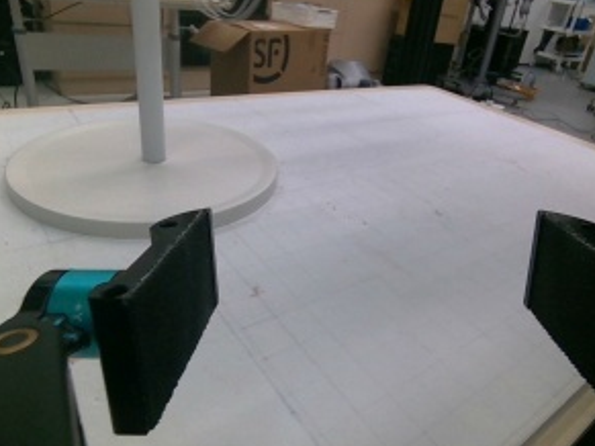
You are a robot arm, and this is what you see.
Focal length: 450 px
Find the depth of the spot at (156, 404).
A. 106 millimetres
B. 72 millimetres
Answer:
B
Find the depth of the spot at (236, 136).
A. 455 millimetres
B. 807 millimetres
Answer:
A
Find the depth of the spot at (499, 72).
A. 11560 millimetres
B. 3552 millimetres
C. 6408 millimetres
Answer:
B
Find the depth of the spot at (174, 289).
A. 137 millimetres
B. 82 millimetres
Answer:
B
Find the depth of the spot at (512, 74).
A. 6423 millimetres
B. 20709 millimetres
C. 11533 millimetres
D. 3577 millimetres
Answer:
D
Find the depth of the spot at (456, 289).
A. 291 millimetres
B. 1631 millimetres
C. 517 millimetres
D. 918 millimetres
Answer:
A
